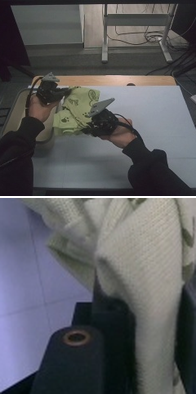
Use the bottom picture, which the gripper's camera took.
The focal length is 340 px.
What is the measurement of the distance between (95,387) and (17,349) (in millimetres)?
198

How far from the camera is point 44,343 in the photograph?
247mm

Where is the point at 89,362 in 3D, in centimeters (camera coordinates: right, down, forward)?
(-0.1, 1.2, 6.5)

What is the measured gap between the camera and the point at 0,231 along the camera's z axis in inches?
11.56

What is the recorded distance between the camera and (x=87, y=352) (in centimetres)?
6.8

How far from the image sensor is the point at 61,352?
68 mm

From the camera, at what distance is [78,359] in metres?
0.066

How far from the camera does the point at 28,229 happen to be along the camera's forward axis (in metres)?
0.292

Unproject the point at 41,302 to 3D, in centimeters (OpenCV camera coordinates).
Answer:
(-4.3, 0.5, 26.1)

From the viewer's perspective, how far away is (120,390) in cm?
8.1

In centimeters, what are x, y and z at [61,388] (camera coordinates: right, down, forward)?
(-0.6, 1.5, 5.8)

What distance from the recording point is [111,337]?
3.12 inches

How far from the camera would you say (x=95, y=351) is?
68 mm
